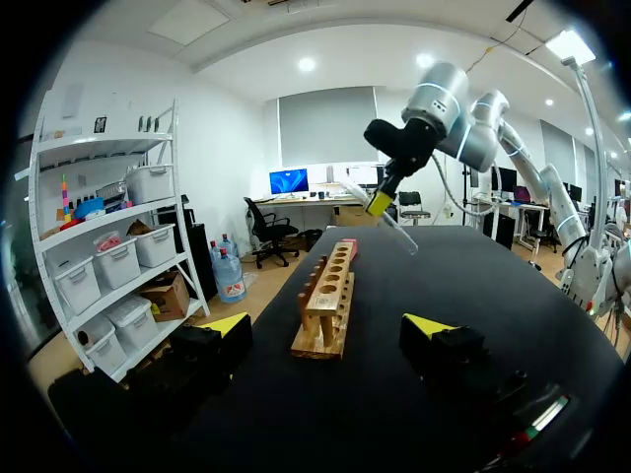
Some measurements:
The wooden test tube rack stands three inches high.
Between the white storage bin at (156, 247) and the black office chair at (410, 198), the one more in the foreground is the white storage bin.
